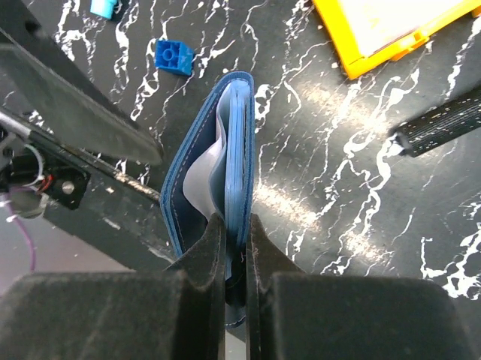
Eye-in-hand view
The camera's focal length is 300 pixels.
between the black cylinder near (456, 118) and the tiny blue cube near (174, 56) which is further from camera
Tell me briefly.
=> The tiny blue cube.
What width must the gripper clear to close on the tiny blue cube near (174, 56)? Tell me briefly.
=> roughly 4.6 centimeters
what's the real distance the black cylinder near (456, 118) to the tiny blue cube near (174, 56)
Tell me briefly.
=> Best guess: 32.1 centimeters.
